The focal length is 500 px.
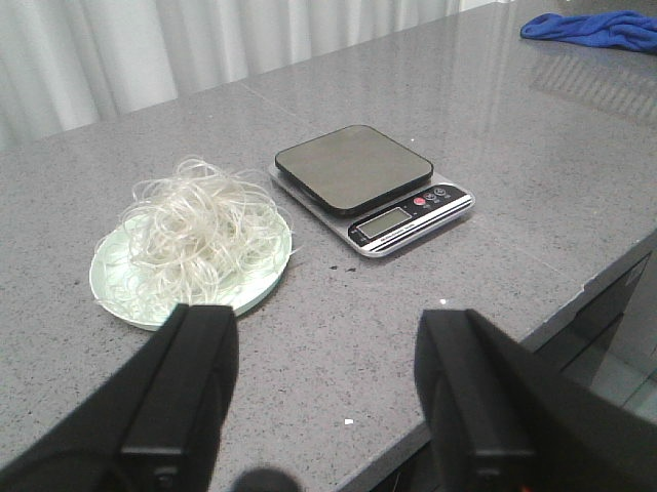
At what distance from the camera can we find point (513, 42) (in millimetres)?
956

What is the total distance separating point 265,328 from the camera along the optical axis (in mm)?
420

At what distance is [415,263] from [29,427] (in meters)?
0.333

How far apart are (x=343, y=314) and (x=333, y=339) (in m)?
0.028

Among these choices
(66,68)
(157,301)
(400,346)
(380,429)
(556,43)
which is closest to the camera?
(380,429)

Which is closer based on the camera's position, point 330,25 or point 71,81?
point 71,81

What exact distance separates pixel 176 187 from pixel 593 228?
403 mm

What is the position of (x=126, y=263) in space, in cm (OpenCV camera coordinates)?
(-19.3, 3.9, 48.1)

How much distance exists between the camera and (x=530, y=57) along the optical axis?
889mm

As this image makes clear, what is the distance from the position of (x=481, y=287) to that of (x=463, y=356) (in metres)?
0.367

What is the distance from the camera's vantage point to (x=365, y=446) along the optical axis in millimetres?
336

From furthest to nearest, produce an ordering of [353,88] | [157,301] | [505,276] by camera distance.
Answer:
[353,88], [505,276], [157,301]

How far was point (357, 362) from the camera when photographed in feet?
1.276

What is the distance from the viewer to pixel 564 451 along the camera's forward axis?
71 millimetres

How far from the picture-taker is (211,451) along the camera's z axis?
9.2 centimetres

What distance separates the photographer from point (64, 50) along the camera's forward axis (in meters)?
0.692

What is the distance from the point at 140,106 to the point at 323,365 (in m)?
0.580

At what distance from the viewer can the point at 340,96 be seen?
792mm

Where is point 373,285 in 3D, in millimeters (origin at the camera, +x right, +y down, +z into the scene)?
(39, 56, 454)

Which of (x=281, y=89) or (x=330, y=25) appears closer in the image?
(x=281, y=89)

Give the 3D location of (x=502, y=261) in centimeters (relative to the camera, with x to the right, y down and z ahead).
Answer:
(16.1, 3.6, 47.1)

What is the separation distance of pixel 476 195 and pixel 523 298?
0.159 metres

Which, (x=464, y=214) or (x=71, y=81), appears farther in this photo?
(x=71, y=81)
